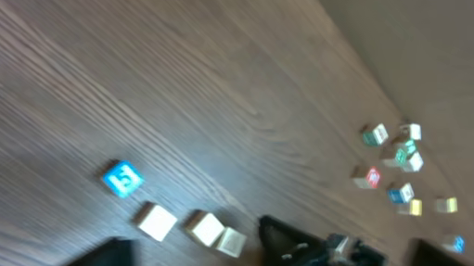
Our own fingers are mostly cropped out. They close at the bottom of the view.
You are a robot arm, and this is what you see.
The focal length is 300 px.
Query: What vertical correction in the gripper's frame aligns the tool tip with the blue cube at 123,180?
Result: down: 9.7 centimeters
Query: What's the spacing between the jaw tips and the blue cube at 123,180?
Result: approximately 26.1 centimeters
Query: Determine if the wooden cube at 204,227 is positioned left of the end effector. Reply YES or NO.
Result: YES
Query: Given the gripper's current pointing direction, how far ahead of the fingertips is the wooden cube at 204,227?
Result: approximately 20.7 centimeters
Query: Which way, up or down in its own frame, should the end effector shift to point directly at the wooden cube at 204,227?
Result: down
